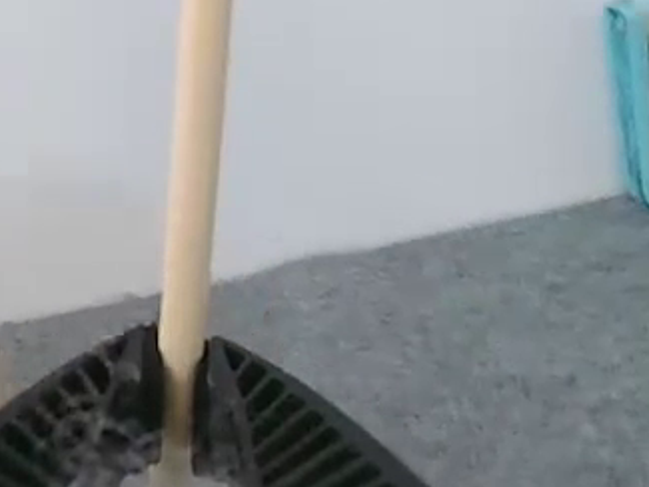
How much greater is the camera distance to the point at (118, 170) than to the point at (578, 406)? Use mm. Answer: 110
I'd like the distance from the camera to the point at (404, 96). Use mm. Answer: 520
From this vantage point, how far off is the point at (564, 74)? Use mm. Answer: 531
